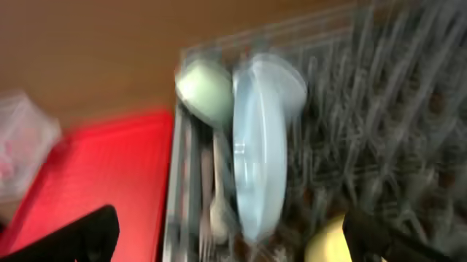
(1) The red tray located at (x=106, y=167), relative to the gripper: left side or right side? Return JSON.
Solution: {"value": "left"}
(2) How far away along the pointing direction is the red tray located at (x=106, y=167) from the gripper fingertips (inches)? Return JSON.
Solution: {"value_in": 12.1}
